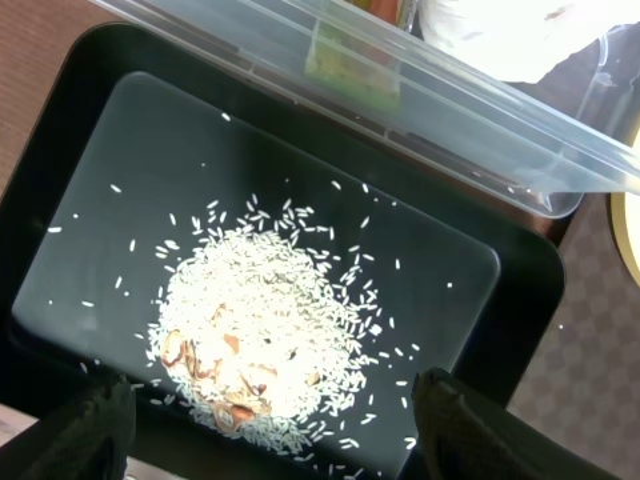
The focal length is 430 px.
Estimate the vertical offset, in the gripper frame, from the end-effector axis to the black tray at (128, 75). I need it in millimetres. Answer in JSON. Use signs: + is down. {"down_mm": -50}
How far should I advance the hand so its fingertips are level with the black tray at (128, 75)? I need it in millimetres. Answer in JSON. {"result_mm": 176}
How far is the black tray at (128, 75) displaced sideways from the gripper fingers? I need it in millimetres. Answer in JSON. Use signs: + is right. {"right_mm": -76}
